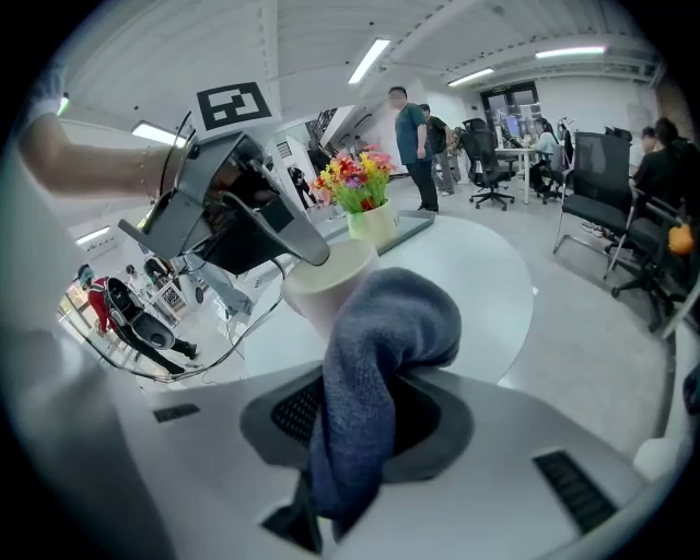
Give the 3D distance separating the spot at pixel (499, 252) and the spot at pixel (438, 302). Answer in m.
Close to 0.196m.
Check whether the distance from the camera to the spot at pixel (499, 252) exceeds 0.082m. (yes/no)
Yes
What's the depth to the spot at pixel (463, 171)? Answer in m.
That's 3.006m.
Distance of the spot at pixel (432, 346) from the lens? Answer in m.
Approximately 0.091m.
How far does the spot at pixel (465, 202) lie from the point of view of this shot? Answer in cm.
Roughly 205.8cm from the viewpoint.
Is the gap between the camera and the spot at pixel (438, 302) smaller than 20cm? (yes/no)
Yes
